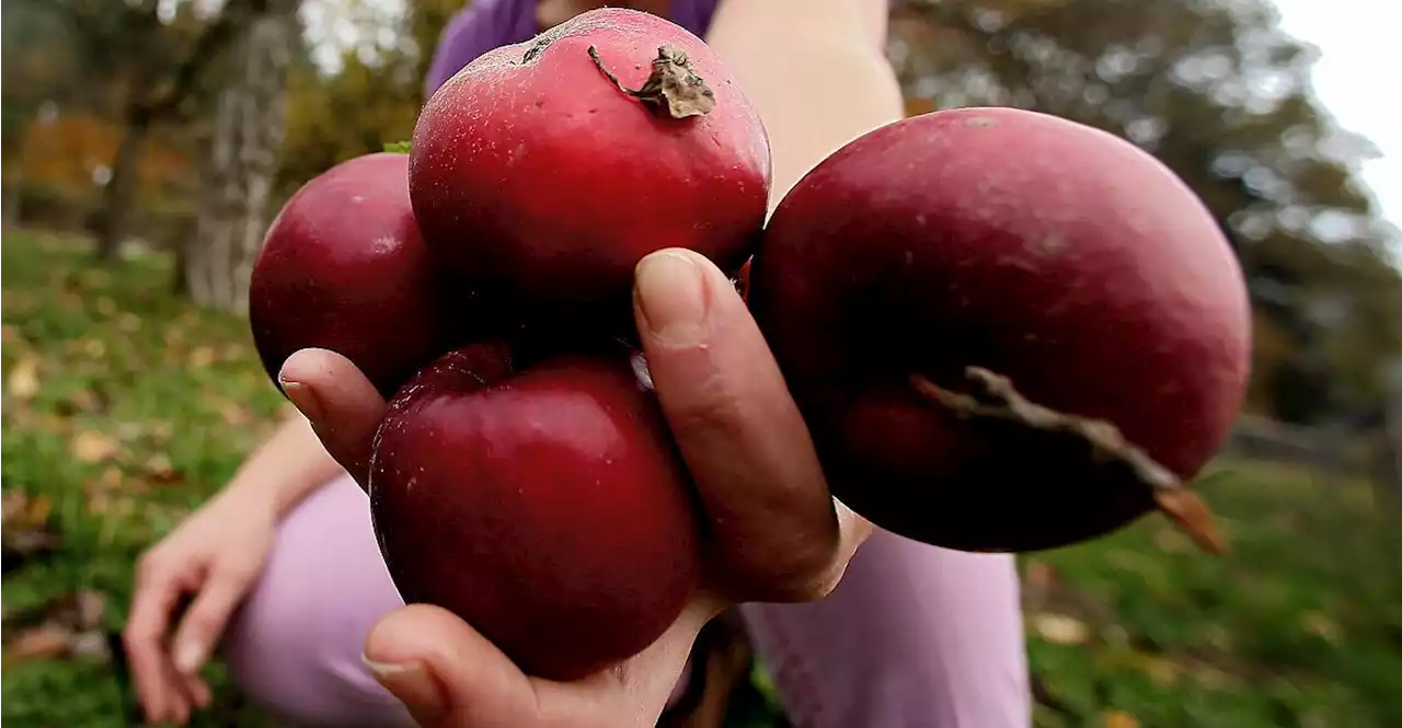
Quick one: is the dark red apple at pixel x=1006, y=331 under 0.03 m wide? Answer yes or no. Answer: no
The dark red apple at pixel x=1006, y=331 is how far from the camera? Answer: 0.230 m
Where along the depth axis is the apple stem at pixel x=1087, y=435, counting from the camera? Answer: 0.225 m
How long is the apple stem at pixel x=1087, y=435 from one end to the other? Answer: 0.052 m
